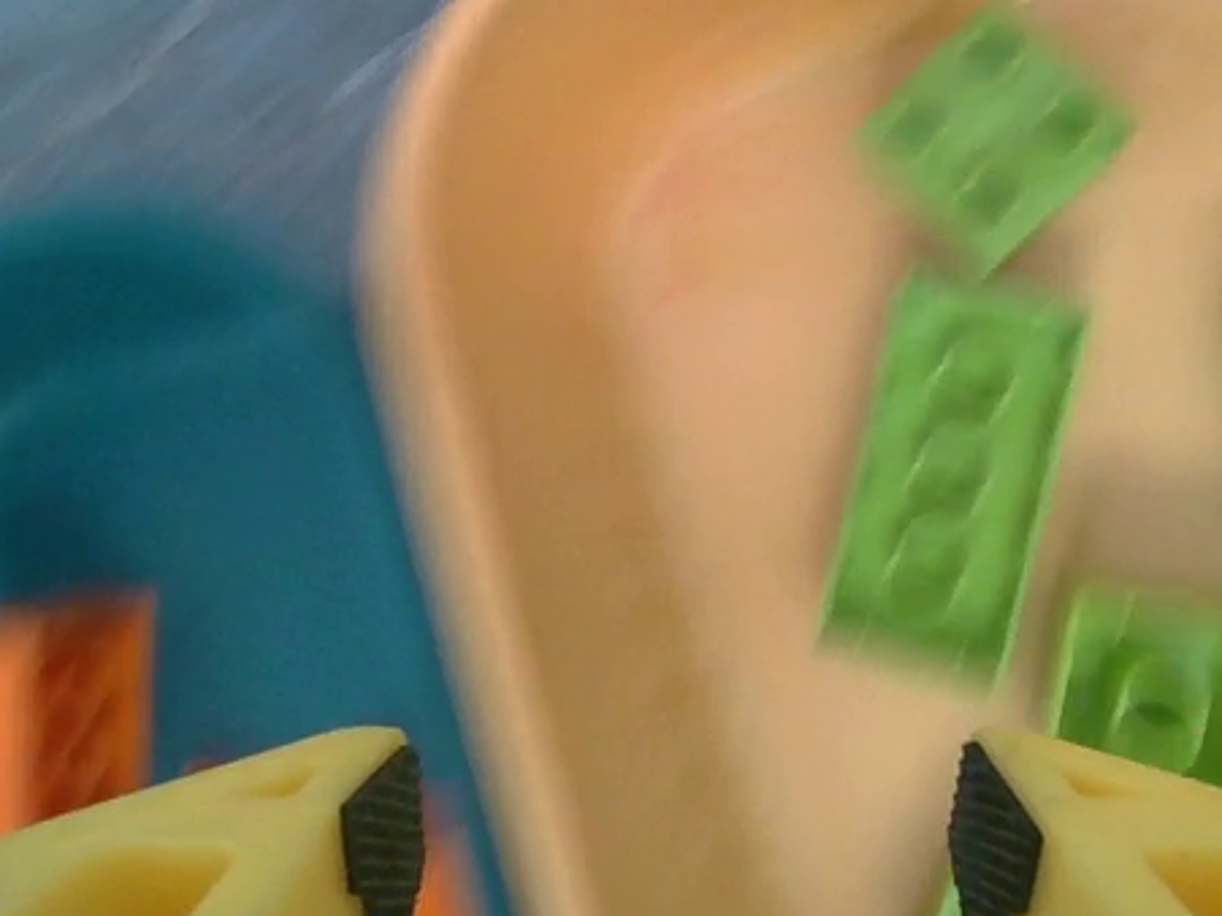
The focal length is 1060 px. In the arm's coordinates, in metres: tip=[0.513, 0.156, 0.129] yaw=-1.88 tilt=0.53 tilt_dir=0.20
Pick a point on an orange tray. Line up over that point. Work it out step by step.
Orange tray: at (700, 280)
Spot straight below the gripper: (835, 587)
Error right in the image ≈ -0.025 m
Error up in the image ≈ 0.054 m
Image right, in the arm's axes = (cos(yaw), sin(yaw)) = (cos(-1.88), sin(-1.88)) = (-0.304, -0.953)
Image up, in the arm's axes = (-sin(yaw), cos(yaw)) = (0.953, -0.304)
Move = error right × image right + error up × image up = -0.025 × (-0.304, -0.953) + 0.054 × (0.953, -0.304) = (0.059, 0.007) m
Goal = tip + move = (0.513, 0.156) + (0.059, 0.007) = (0.572, 0.163) m
Distance to move = √(0.059² + 0.007²) = 0.059 m
Already lined up (within 0.02 m)? 0.059 ≥ 0.02, so no
